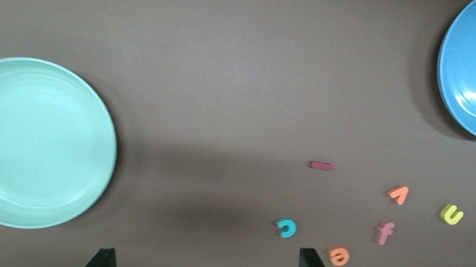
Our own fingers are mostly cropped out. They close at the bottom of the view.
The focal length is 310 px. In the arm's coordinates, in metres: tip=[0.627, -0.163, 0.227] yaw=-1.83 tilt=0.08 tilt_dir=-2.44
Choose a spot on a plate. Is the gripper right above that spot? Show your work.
Plate: pixel (43, 144)
Where the gripper would land: (208, 162)
Offset right in the image ≈ -0.200 m
Offset up in the image ≈ 0.030 m
Image right, in the arm's axes = (cos(yaw), sin(yaw)) = (cos(-1.83), sin(-1.83)) = (-0.256, -0.967)
Image up, in the arm's axes = (-sin(yaw), cos(yaw)) = (0.967, -0.256)
Move = offset right × image right + offset up × image up = -0.200 × (-0.256, -0.967) + 0.030 × (0.967, -0.256) = (0.080, 0.186) m
Goal = tip + move = (0.627, -0.163) + (0.080, 0.186) = (0.707, 0.023) m
Length of the move = √(0.080² + 0.186²) = 0.202 m
Lined up (within 0.02 m)? 0.202 ≥ 0.02, so no
